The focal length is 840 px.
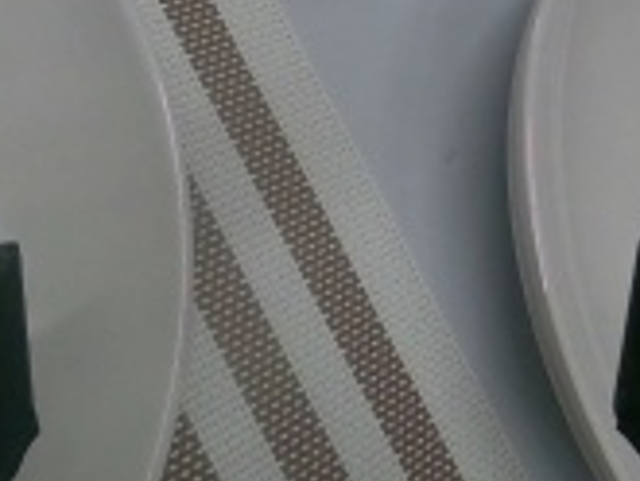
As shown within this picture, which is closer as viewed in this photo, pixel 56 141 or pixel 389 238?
pixel 56 141

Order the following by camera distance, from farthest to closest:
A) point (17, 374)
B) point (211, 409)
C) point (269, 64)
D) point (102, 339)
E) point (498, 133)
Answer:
point (498, 133) → point (269, 64) → point (211, 409) → point (102, 339) → point (17, 374)

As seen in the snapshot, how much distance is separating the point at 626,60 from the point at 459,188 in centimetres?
6.0

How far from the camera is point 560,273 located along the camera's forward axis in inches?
6.63

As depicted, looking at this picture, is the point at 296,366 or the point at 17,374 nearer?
the point at 17,374

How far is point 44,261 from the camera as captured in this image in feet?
0.428

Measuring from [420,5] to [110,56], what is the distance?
0.290ft

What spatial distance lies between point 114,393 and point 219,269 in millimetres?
38

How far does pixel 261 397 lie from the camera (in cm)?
15.4

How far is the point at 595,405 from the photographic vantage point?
0.163m

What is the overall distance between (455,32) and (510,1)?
0.87 inches

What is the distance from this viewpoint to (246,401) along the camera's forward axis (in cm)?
15.3

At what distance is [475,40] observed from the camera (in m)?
0.206

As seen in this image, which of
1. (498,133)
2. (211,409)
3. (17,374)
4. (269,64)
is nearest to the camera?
(17,374)

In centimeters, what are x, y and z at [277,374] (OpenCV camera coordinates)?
(-0.8, 2.5, 15.7)

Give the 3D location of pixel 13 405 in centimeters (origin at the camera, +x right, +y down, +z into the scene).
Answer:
(-3.4, 1.8, 8.9)

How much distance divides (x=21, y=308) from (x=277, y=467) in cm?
7.3

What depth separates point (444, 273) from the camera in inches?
7.20

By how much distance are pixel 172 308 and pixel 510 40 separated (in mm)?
122

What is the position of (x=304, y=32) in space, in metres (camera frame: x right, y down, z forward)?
(-0.004, -0.044, 0.180)

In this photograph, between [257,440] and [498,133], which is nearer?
[257,440]

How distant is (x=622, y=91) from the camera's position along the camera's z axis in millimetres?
212

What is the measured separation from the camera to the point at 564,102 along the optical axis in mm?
193
